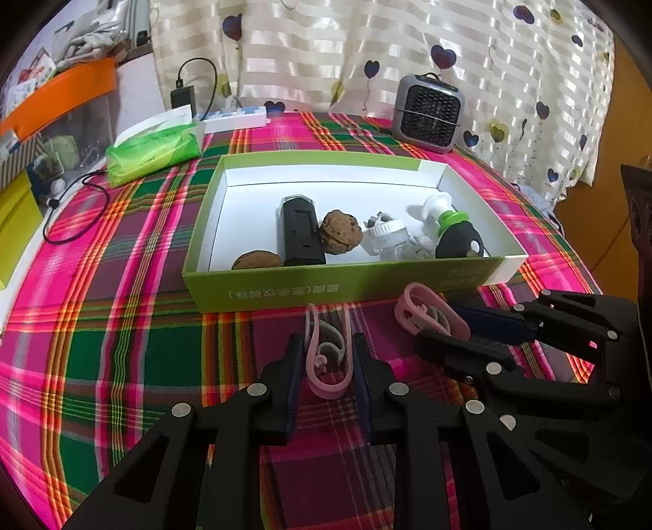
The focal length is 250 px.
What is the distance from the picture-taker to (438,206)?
19.4 cm

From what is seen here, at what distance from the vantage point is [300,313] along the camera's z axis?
143 millimetres

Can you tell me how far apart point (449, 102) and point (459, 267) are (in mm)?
340

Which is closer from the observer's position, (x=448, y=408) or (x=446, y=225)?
(x=448, y=408)

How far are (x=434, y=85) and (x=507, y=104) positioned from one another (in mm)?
409

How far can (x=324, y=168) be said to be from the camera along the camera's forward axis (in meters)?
0.228

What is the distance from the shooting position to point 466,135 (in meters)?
0.509

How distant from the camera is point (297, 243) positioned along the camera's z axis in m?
0.150

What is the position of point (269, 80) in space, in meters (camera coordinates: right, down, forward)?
(-0.111, -0.390, 0.377)

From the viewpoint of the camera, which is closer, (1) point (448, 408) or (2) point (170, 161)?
(1) point (448, 408)

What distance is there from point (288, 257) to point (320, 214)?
0.077 metres

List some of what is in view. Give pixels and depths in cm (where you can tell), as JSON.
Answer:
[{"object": "plaid tablecloth", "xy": [122, 326], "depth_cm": 12.0}, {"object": "green tissue pack", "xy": [155, 149], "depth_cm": 23.0}, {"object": "heart-print curtain", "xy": [367, 49]}, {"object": "green box", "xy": [326, 285], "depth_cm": 13.2}, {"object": "small grey fan", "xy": [430, 112], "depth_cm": 32.4}]

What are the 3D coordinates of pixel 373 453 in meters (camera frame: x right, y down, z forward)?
(0.022, 0.084, 0.096)

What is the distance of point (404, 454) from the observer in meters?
0.052

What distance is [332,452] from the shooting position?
9.6cm

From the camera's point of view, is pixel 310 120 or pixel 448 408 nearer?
pixel 448 408

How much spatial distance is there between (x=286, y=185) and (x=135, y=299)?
0.553 feet

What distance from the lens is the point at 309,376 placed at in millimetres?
101
